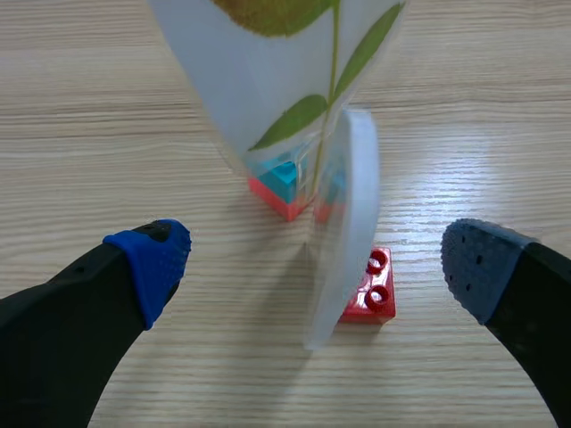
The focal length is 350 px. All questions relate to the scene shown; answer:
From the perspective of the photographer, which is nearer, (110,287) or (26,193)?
(110,287)

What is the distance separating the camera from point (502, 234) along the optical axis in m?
0.088

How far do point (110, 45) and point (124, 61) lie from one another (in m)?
0.024

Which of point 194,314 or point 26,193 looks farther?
point 26,193

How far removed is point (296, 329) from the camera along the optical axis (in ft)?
0.563

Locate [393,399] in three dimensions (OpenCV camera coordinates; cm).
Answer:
(4.7, 8.0, 15.6)

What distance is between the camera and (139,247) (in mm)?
89

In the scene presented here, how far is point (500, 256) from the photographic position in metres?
0.087

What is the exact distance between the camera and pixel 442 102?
22.6 centimetres

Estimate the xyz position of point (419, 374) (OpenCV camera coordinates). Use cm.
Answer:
(6.0, 7.0, 15.9)

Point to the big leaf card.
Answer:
[268, 79]

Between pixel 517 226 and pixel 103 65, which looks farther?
pixel 103 65

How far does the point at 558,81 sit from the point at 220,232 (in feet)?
0.783

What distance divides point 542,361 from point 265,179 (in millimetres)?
124

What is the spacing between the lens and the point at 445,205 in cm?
19.5

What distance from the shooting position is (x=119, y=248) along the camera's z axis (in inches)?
3.40

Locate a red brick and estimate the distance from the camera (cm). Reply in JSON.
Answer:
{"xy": [368, 293], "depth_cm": 15.7}

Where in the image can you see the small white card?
(344, 215)

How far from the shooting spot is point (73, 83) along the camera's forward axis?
0.831 feet

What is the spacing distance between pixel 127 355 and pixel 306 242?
10.6 cm
